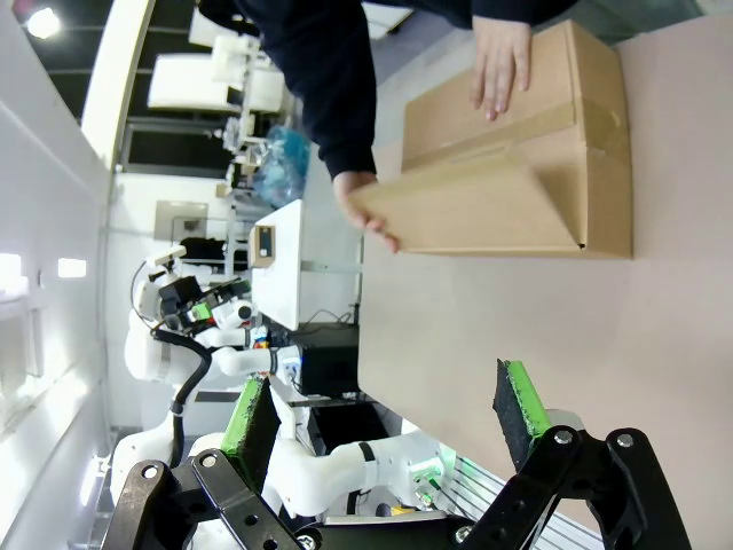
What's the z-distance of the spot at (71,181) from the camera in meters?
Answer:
I'd estimate 2.82 m.
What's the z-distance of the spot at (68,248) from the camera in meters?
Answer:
I'd estimate 2.84 m.
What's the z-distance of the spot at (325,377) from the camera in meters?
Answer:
I'd estimate 1.91 m.
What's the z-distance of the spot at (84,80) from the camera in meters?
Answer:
I'd estimate 3.35 m.
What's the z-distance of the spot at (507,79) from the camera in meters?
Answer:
I'd estimate 0.40 m.
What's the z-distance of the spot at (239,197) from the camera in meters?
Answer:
I'd estimate 4.18 m.
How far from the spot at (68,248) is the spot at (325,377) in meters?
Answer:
That's roughly 2.58 m.
